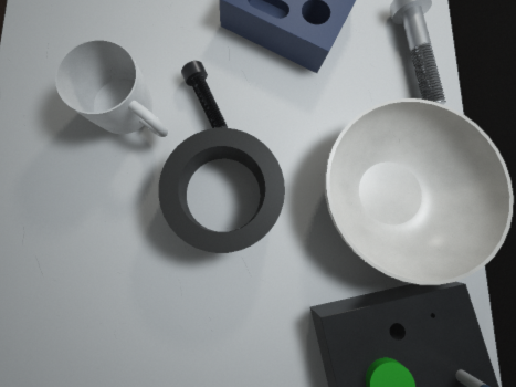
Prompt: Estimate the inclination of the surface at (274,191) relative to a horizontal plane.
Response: 0°

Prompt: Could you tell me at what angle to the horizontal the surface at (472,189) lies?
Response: 53°

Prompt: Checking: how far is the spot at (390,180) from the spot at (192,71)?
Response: 23.4 centimeters

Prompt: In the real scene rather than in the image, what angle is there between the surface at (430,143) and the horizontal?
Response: 43°

